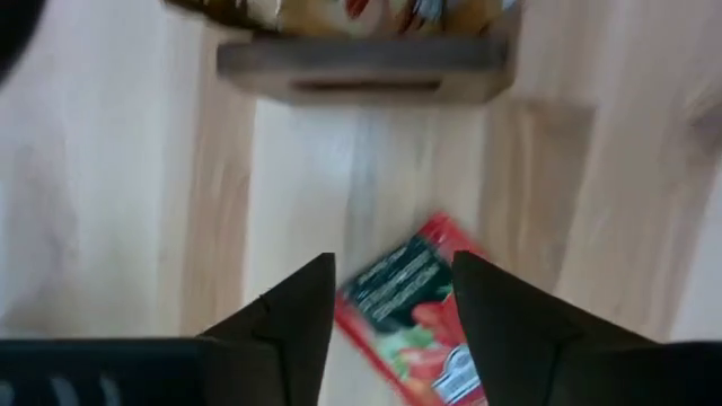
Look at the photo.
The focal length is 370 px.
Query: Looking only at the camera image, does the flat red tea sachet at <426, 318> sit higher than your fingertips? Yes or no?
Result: No.
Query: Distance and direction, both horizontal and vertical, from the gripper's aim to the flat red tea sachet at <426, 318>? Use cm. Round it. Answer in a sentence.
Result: Aligning the claw with the flat red tea sachet at <426, 318> in the gripper frame takes 2 cm right and 4 cm down.
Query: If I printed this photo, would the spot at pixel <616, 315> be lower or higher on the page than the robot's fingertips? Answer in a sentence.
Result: The spot at pixel <616, 315> is lower in the photo.
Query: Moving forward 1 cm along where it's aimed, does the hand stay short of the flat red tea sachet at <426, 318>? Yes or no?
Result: Yes.
